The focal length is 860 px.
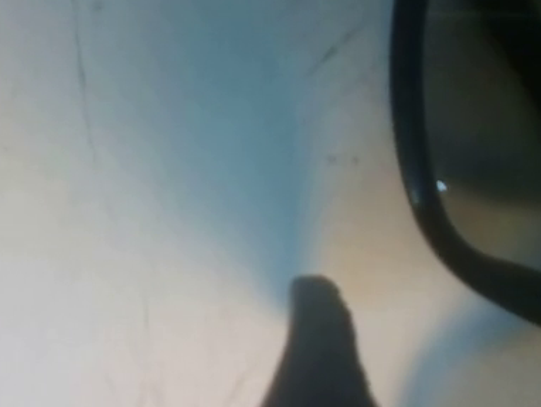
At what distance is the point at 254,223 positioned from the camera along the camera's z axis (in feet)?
0.463

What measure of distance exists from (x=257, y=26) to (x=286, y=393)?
6.5 centimetres

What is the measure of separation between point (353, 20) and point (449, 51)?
0.015 m

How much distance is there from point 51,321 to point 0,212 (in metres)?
0.021

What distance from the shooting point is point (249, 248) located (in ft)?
0.467

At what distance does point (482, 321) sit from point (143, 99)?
68mm

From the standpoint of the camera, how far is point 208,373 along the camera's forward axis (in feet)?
0.485

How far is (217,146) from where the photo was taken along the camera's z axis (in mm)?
137

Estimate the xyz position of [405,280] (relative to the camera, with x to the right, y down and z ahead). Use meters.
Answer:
(0.022, 0.013, 0.146)

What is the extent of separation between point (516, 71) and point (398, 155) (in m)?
0.022

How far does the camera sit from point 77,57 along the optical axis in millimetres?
131

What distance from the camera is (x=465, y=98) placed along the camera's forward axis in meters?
0.136

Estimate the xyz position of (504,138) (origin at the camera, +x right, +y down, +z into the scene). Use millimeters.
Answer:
(36, -10, 138)

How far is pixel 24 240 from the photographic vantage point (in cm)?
13.9

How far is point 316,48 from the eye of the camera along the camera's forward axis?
13.4 centimetres

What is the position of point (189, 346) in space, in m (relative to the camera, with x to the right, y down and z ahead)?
(-0.014, 0.024, 0.146)

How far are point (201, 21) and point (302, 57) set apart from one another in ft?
0.055

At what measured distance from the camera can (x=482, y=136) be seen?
0.451 ft
